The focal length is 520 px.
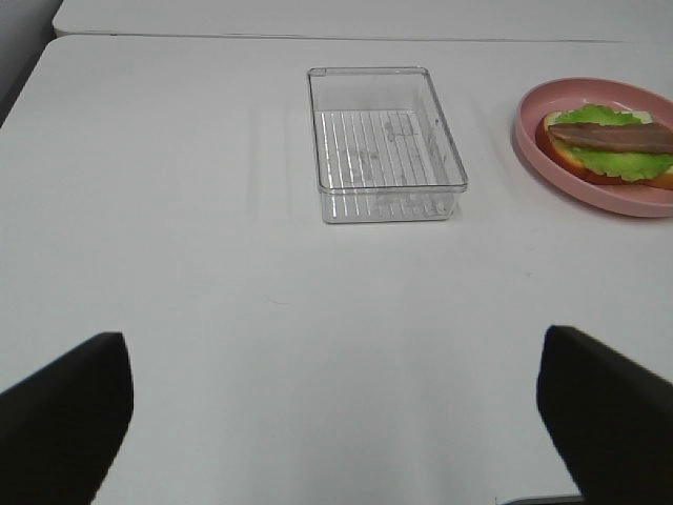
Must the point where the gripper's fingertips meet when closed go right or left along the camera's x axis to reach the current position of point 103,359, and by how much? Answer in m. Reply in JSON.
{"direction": "left", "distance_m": 0.047}

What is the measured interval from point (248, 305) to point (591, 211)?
34.0cm

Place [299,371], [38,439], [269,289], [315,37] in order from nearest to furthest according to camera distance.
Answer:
[38,439] → [299,371] → [269,289] → [315,37]

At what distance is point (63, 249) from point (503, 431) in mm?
375

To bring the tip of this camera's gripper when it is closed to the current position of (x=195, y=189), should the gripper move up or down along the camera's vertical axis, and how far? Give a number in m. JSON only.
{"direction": "up", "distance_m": 0.070}

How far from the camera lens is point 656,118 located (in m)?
0.59

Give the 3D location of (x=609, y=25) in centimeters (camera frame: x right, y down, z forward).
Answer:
(39.6, -29.3, 75.4)

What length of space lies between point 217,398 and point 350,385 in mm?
95

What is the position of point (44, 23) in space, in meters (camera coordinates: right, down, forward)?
(-0.387, -0.275, 0.700)

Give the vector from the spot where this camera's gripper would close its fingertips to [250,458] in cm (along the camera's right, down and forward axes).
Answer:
(-5.4, 11.7, 21.9)

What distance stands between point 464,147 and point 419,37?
0.749 ft

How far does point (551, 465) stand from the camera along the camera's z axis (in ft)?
1.14

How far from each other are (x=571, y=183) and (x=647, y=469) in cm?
46.0

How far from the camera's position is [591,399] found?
0.10 meters

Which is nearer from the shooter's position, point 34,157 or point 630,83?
point 34,157

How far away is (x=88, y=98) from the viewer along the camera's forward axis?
581 mm

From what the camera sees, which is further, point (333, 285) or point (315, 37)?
point (315, 37)

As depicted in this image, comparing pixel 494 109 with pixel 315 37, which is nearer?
pixel 494 109

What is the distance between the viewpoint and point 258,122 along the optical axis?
1.875 ft

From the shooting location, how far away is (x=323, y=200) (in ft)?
1.55

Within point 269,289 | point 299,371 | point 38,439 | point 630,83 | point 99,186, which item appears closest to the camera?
point 38,439

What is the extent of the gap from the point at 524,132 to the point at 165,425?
1.424 feet

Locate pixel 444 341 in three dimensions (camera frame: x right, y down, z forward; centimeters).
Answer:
(8.5, 8.7, 40.5)

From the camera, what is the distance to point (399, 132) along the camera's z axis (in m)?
0.57

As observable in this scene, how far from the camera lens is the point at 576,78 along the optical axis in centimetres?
60.8

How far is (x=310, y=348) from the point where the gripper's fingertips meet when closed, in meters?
0.28

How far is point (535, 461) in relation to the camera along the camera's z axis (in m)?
0.35
